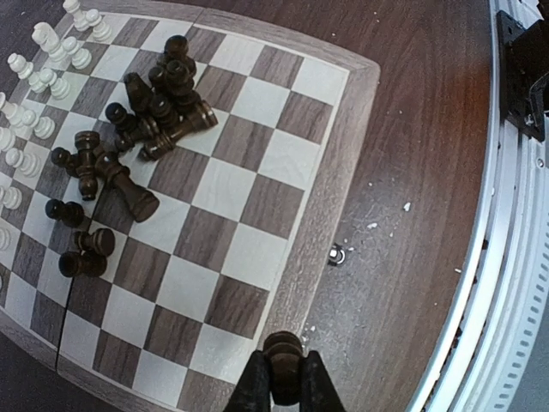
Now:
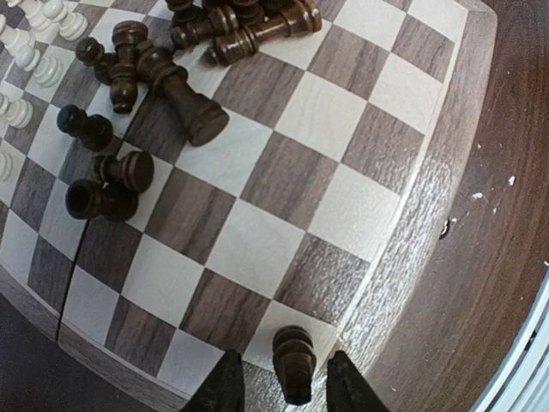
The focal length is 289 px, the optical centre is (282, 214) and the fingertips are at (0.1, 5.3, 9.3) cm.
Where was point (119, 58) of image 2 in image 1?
[81, 159]
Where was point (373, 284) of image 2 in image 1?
[275, 306]
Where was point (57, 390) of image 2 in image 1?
out of view
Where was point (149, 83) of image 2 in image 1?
[104, 178]
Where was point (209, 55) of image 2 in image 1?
[142, 154]
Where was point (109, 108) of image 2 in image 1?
[79, 195]
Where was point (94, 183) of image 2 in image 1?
[75, 252]
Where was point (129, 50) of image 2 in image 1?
[88, 153]
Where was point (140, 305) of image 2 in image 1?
[115, 335]
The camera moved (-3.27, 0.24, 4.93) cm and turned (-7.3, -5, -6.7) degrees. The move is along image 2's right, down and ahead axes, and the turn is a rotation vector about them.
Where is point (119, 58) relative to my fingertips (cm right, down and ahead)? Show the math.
Match in image 1: (81, 159)
Lens distortion: too large to triangulate
Depth ≈ 9.9 cm
Right of the camera ≈ -7.1 cm
Down from the camera ≈ -6.7 cm
From the fingertips = (right, down, depth) − fingertips = (-7.1, -6.7, 9.9) − (0.1, 5.3, 9.3) = (-7.2, -12.0, 0.6) cm
If I closed now, would that point be between the fingertips? no
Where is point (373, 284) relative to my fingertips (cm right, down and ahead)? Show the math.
Match in image 1: (275, 306)
Lens distortion: too large to triangulate
Depth ≈ 11.4 cm
Right of the camera ≈ 3.8 cm
Down from the camera ≈ 2.9 cm
From the fingertips = (right, down, depth) − fingertips = (3.8, 2.9, 11.4) − (0.1, 5.3, 9.3) = (3.7, -2.4, 2.1) cm
If I closed now, would that point be between the fingertips? no
